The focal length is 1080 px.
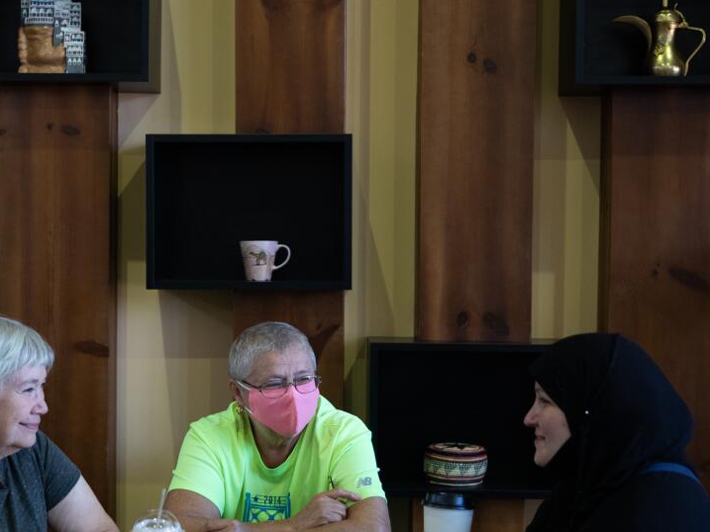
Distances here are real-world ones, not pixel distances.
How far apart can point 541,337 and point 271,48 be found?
3.85ft

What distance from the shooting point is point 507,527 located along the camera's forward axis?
3166 mm

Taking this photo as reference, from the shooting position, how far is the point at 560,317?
10.8 ft

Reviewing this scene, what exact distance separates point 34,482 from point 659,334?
1.84 metres

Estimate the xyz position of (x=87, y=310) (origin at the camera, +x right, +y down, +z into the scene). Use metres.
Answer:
(-0.78, 0.13, 3.11)

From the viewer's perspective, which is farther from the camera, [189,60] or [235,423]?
[189,60]

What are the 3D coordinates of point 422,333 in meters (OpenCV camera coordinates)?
(0.19, 0.20, 3.16)

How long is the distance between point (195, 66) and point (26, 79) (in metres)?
0.51

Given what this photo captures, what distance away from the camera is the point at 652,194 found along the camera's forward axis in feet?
10.4

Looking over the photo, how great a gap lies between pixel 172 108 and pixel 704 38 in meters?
1.55

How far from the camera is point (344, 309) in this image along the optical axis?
126 inches

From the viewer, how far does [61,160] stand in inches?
122

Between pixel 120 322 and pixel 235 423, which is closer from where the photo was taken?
pixel 235 423

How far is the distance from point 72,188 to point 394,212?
0.96m

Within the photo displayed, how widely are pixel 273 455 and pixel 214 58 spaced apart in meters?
1.29

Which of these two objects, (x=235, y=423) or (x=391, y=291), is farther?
(x=391, y=291)

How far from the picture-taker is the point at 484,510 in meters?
3.16

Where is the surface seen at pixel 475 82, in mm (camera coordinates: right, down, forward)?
(346, -529, 3168)

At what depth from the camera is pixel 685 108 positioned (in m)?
3.18

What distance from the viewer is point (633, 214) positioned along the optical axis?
3173 millimetres

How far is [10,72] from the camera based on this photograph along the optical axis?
3133 mm
